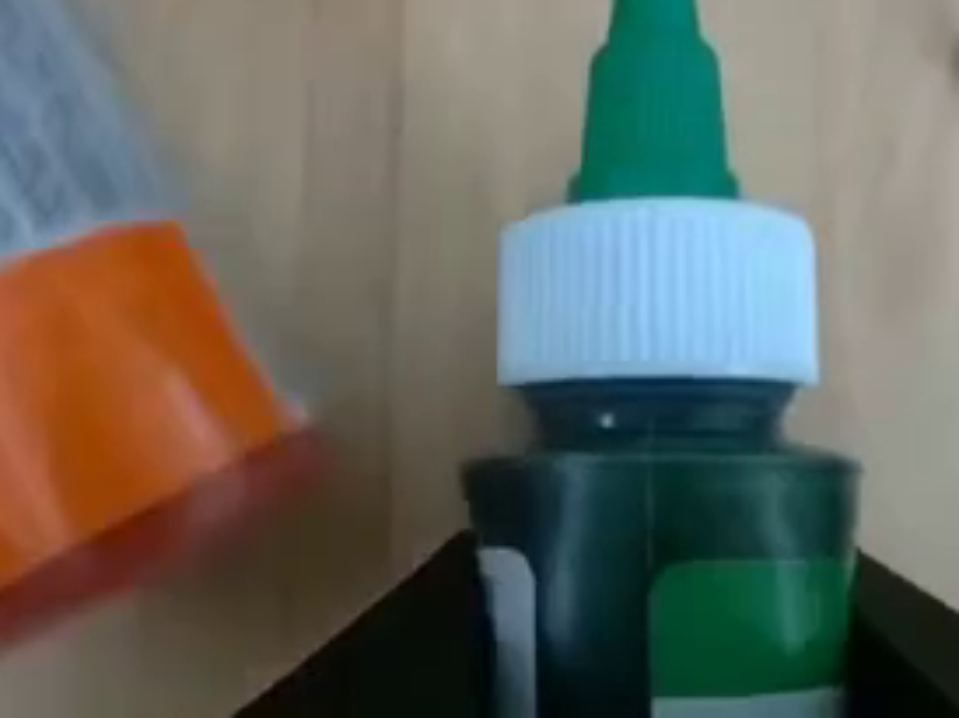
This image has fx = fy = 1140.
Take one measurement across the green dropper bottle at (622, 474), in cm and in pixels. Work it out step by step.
True size ≈ 3.0 cm
Edges: (467, 474), (855, 474)
Apparent size = 855 − 467 = 388 px
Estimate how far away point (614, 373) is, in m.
0.083
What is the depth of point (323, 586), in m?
0.110
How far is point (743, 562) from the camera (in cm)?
8.0
